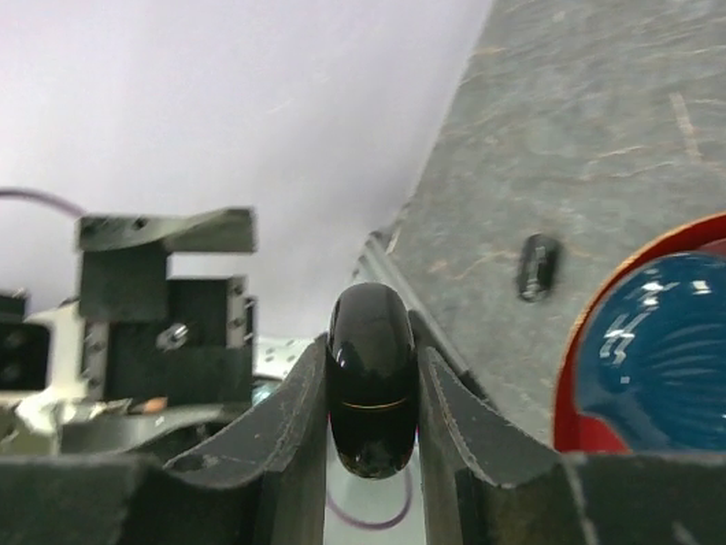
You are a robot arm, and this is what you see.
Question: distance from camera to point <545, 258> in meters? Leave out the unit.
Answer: 0.501

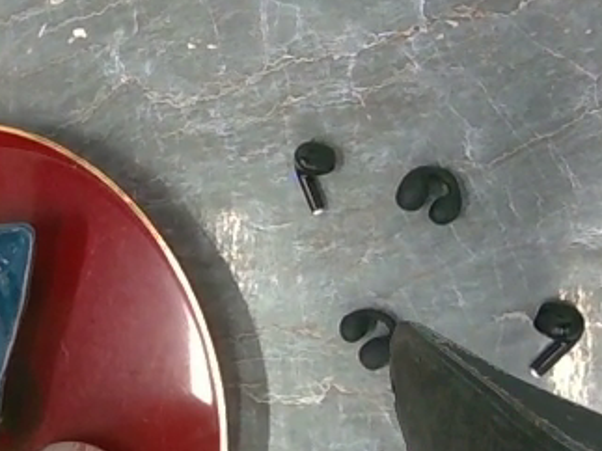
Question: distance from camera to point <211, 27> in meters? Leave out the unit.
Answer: 0.347

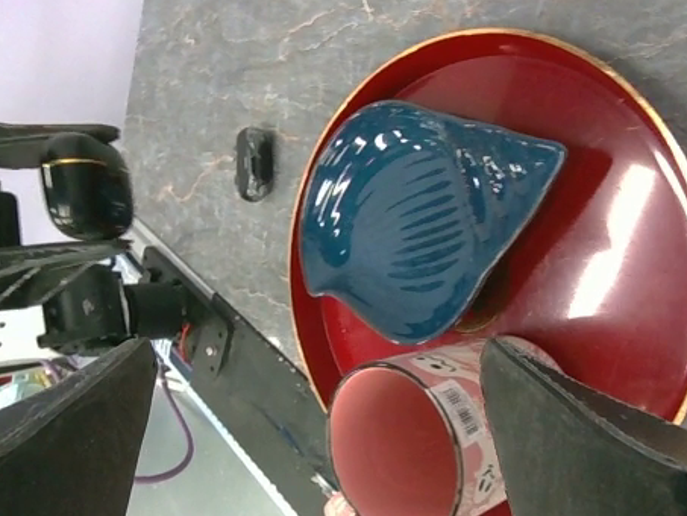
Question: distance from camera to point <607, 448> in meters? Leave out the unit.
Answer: 0.084

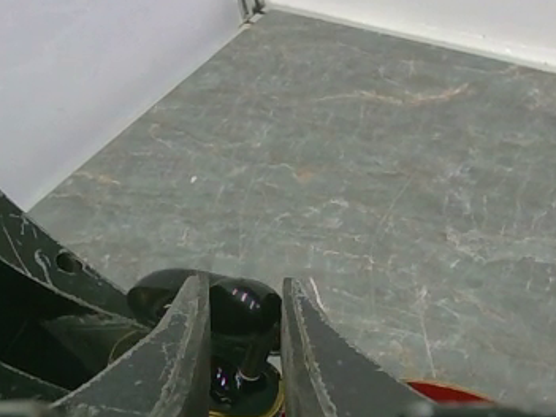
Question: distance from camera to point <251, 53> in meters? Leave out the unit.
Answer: 0.851

